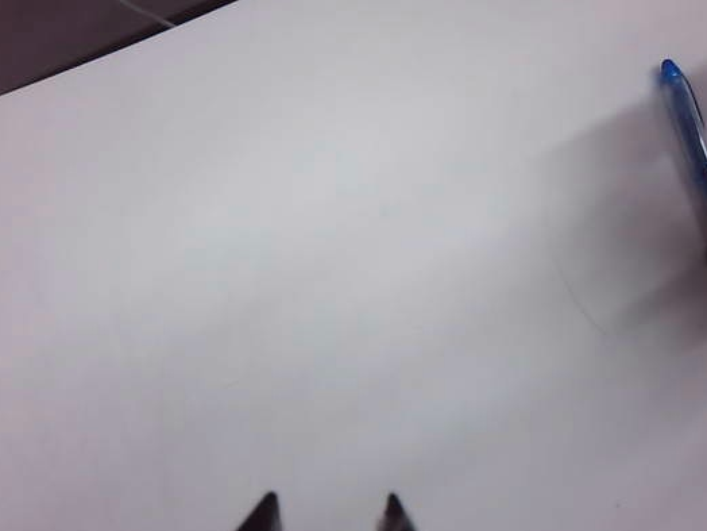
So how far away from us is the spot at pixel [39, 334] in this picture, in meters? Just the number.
0.284
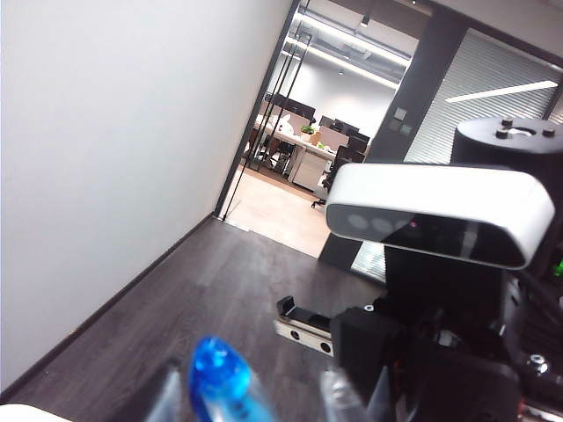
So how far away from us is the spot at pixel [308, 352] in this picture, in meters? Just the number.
2.035
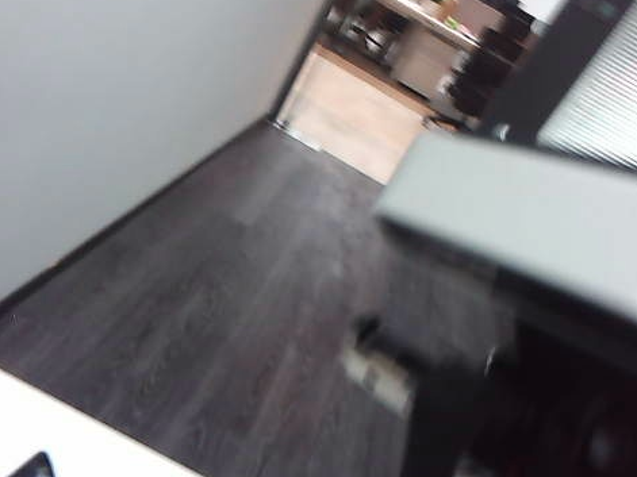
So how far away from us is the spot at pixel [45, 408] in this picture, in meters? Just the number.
0.566
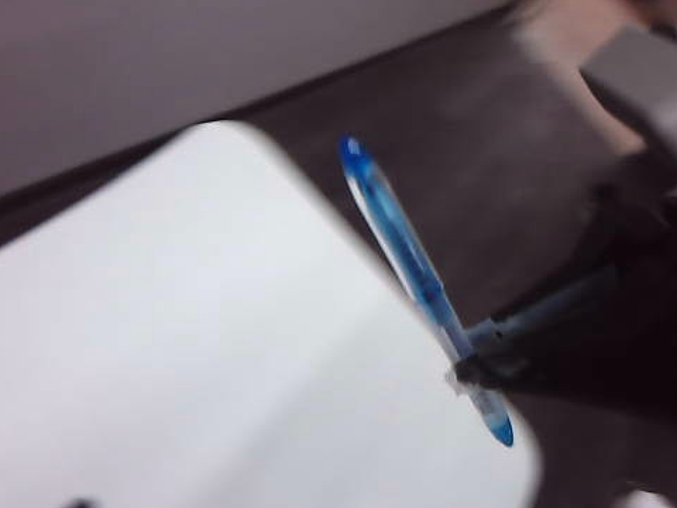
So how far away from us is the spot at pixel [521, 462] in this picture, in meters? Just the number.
0.586
